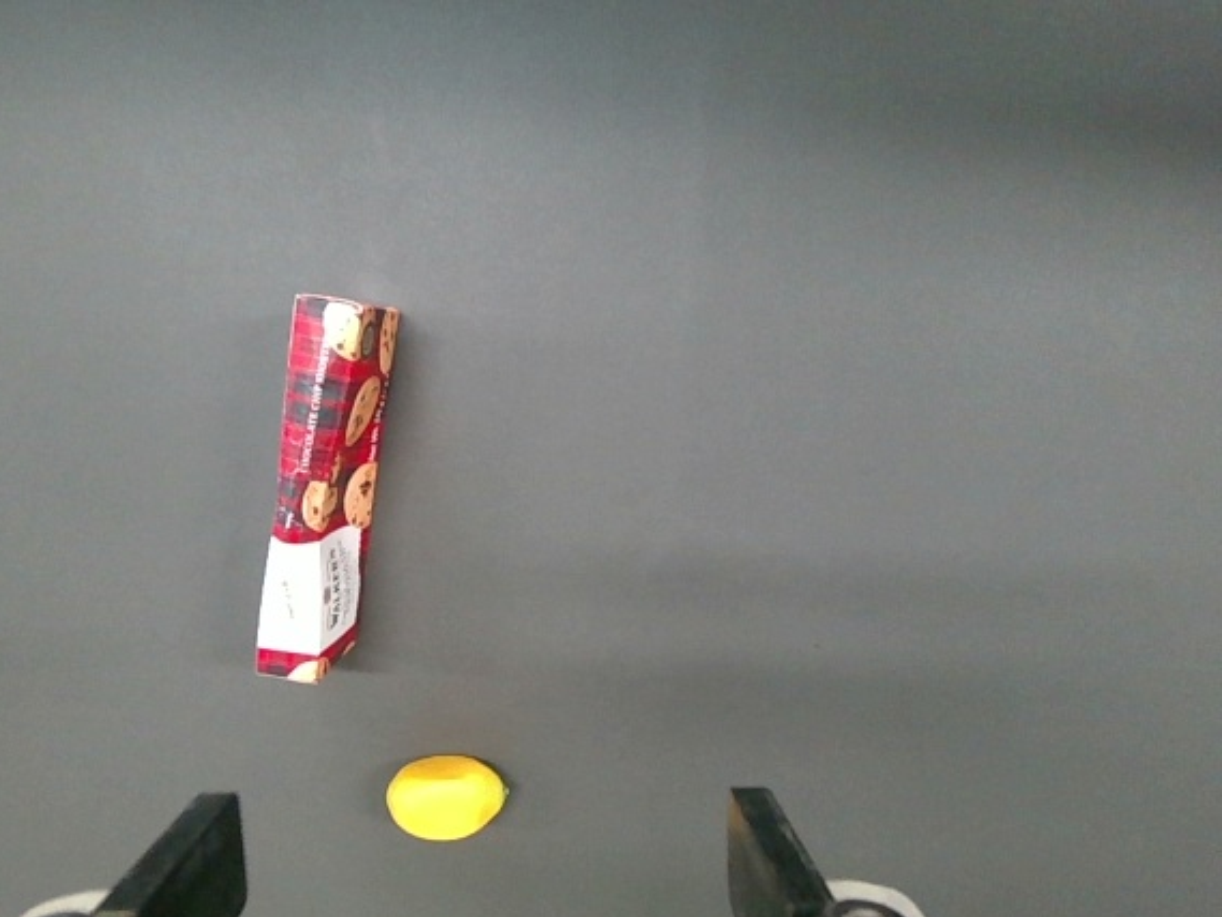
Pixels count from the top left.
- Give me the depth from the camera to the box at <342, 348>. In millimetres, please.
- 466 mm
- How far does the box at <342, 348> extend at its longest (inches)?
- 8.9 in
